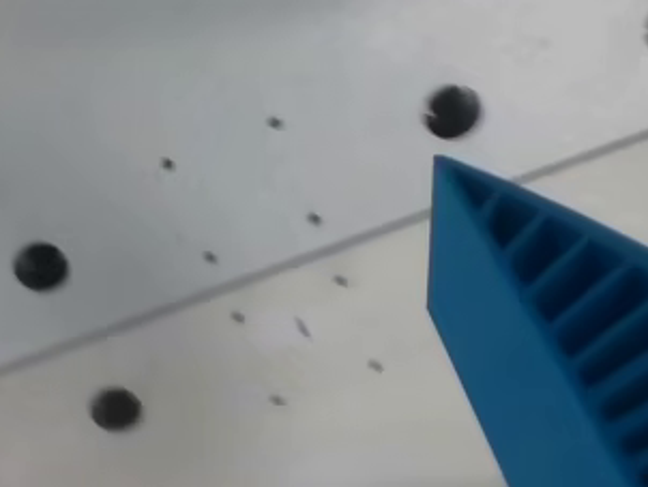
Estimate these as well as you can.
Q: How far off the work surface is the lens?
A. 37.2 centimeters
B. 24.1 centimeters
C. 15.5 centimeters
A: A.
